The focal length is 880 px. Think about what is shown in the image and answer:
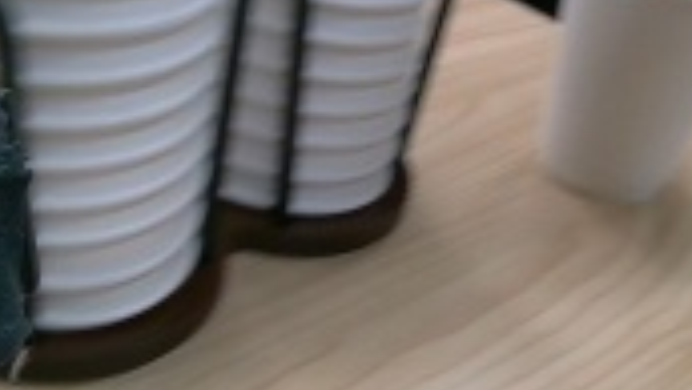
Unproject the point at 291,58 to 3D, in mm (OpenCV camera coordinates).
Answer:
(-18, -45, 286)

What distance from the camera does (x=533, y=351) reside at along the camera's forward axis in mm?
309

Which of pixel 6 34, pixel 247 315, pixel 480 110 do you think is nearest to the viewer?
pixel 6 34

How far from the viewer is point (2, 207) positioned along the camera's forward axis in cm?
8.3

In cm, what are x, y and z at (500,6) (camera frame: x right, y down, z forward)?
(10.8, -13.1, 59.4)

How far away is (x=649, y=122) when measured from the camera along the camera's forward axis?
371 millimetres

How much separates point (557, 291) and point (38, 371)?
7.42 inches

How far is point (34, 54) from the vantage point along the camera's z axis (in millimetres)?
206

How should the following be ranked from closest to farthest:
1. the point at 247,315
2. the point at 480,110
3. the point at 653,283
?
the point at 247,315
the point at 653,283
the point at 480,110

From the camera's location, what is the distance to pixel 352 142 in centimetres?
32.0

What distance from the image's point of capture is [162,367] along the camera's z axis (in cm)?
27.6

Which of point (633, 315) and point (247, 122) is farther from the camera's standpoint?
point (633, 315)

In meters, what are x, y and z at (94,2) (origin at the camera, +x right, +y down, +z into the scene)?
(-0.059, -0.045, 0.203)

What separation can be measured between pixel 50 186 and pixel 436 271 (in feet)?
0.516

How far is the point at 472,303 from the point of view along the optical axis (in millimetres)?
325

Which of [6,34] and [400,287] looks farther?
[400,287]

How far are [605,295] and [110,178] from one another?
19.9 cm

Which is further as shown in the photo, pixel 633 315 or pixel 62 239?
pixel 633 315

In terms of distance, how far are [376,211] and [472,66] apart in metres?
0.188

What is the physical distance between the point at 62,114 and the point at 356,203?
14.3 centimetres

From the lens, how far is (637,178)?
0.394m

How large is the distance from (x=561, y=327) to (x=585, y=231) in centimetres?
6.8

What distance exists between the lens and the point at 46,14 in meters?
0.201
